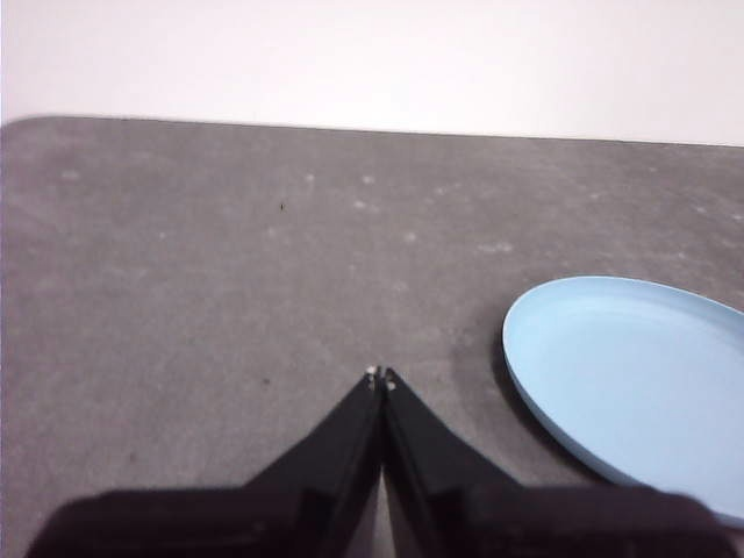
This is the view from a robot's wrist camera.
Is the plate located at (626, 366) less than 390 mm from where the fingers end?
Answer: yes
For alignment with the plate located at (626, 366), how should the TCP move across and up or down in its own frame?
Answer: right: 157 mm; down: 101 mm
